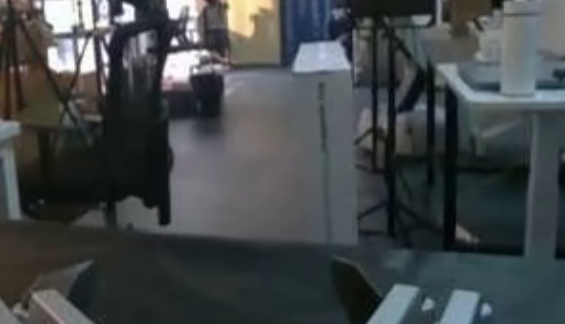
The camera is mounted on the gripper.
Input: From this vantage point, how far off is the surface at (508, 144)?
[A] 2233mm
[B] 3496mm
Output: B
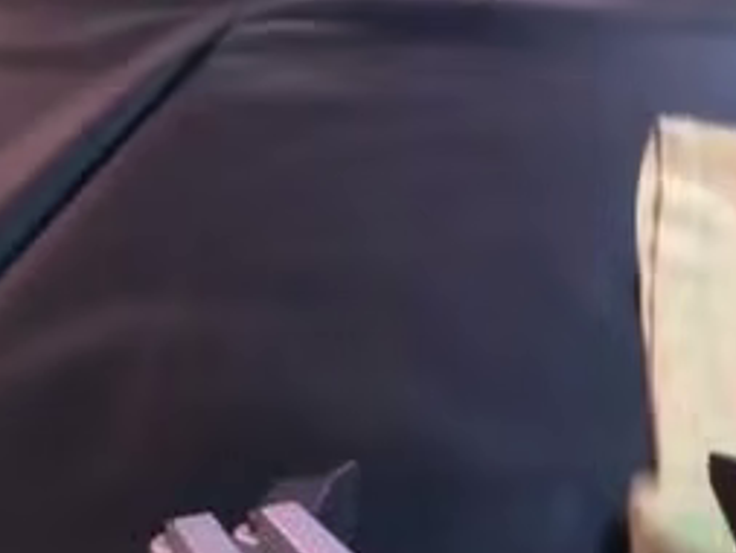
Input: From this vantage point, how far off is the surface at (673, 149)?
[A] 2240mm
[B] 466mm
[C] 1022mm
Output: B
